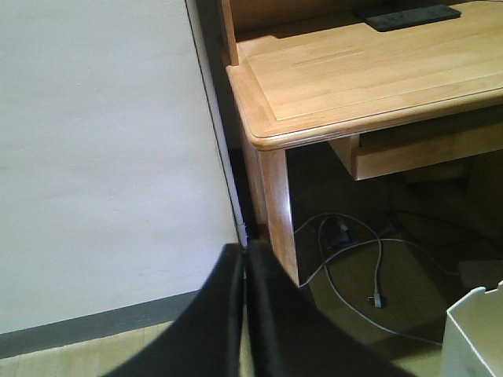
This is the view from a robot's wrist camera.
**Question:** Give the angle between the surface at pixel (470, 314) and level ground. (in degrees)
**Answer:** 79 degrees

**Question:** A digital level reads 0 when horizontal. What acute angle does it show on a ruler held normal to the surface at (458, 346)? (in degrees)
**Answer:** 1 degree

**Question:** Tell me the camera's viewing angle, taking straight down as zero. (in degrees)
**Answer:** 52 degrees

